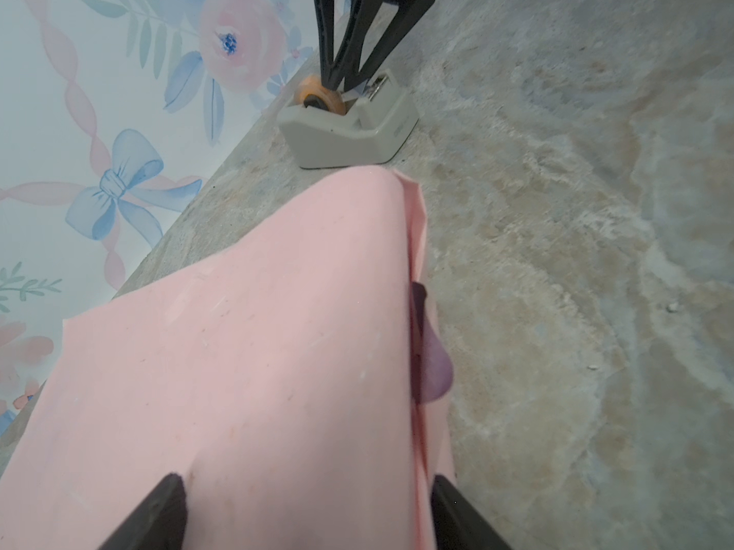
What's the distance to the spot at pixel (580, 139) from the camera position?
Depth: 0.211 m.
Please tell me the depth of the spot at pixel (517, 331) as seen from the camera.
Its depth is about 0.162 m.
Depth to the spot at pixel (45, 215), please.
Its depth is about 0.359 m.
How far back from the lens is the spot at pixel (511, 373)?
It's about 0.153 m away.
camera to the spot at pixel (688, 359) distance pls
The camera is 0.134 m from the spot at pixel (688, 359).
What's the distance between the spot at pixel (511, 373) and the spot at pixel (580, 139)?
They're about 0.132 m apart.
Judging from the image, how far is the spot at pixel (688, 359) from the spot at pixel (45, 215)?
0.548 m
